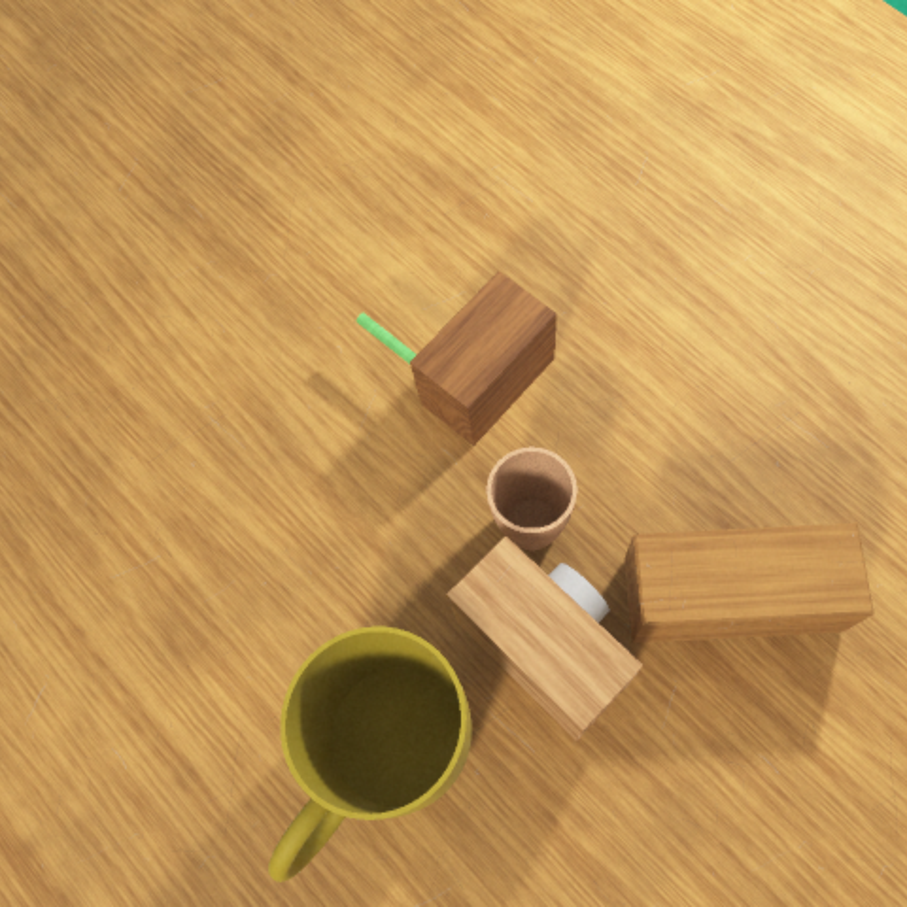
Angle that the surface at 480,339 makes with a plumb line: 90°
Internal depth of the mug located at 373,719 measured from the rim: 9 centimetres
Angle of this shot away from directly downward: 21°
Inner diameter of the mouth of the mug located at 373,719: 8 centimetres
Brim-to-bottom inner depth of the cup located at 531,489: 6 centimetres
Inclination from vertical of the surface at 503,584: 90°
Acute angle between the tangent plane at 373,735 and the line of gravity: 90°
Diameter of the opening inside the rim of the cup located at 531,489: 4 centimetres
